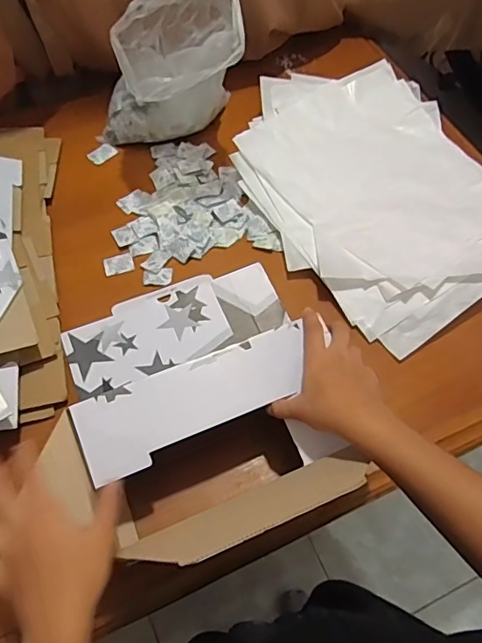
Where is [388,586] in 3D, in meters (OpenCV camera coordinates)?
(0.348, 0.624, 1.225)

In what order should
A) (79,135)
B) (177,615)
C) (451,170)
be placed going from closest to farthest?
(451,170) < (79,135) < (177,615)

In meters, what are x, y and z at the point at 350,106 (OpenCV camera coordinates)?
(0.175, -0.345, 0.836)

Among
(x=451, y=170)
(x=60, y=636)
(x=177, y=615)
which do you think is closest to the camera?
(x=60, y=636)

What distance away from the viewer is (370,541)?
1.246m

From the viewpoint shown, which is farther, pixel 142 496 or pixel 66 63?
pixel 66 63

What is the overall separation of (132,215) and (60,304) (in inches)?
6.90

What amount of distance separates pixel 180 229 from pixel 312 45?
21.36 inches

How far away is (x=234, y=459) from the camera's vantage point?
0.594 meters

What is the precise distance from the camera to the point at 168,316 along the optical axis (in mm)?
681

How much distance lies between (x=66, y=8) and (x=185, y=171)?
292 mm

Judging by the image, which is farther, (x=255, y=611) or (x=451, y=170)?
(x=255, y=611)

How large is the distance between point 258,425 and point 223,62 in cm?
42.2

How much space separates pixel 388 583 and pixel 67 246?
3.477 ft

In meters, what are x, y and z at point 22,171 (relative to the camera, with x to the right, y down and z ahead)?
(-0.324, -0.223, 0.774)

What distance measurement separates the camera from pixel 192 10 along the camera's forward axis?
66.1cm

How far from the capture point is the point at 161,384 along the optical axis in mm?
536

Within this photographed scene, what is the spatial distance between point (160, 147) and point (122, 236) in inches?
7.27

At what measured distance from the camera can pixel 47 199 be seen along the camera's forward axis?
76.9 cm

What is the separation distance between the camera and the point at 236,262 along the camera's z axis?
0.726 m

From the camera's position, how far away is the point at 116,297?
27.41 inches

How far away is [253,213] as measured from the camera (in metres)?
0.764

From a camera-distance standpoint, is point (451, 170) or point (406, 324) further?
point (451, 170)
